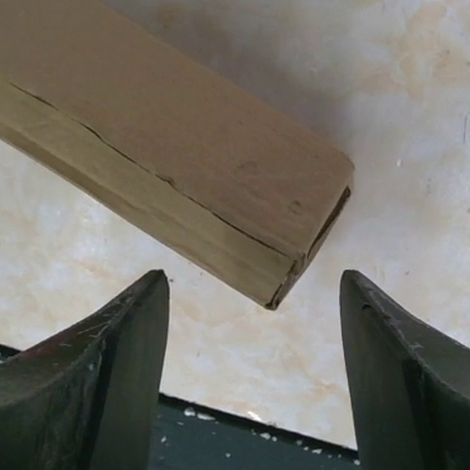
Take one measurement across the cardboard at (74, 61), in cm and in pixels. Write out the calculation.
True span ~ 6.0 cm
Endpoints: (20, 147), (108, 9)
Span in the image = sqrt((108 - 20)**2 + (147 - 9)**2) = 164 px
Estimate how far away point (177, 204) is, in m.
0.187
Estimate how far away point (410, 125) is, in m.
0.259
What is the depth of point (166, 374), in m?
0.316
